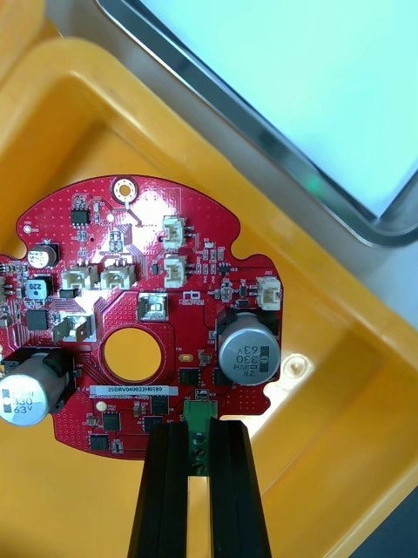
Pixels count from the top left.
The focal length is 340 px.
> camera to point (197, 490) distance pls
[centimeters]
26.1 centimeters
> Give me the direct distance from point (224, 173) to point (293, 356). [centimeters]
15.4 centimeters
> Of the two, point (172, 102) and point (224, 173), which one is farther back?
point (172, 102)
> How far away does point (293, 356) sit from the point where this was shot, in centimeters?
25.1 centimeters
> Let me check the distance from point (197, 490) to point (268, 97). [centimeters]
28.5 centimeters
